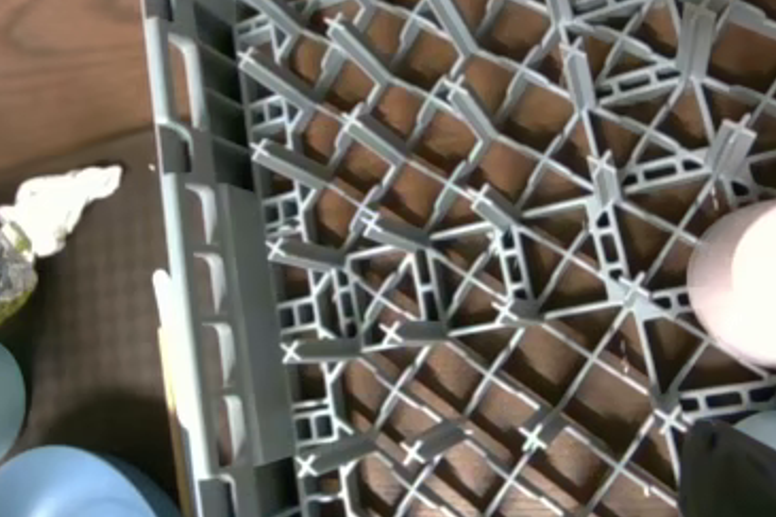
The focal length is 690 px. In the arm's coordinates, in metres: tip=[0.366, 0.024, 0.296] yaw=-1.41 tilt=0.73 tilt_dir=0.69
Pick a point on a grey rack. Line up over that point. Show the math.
Grey rack: at (473, 107)
Where the gripper would land: (564, 389)
Error right in the image ≈ -0.029 m
Error up in the image ≈ 0.136 m
Image right, in the arm's axes = (cos(yaw), sin(yaw)) = (cos(-1.41), sin(-1.41)) = (0.160, -0.987)
Image up, in the arm's axes = (-sin(yaw), cos(yaw)) = (0.987, 0.160)
Move = error right * image right + error up * image up = -0.029 * (0.160, -0.987) + 0.136 * (0.987, 0.160) = (0.130, 0.050) m
Goal = tip + move = (0.366, 0.024) + (0.130, 0.050) = (0.496, 0.074) m
Length of the move = sqrt(0.130^2 + 0.050^2) = 0.139 m
Already lined up (within 0.02 m)? 0.139 >= 0.02, so no
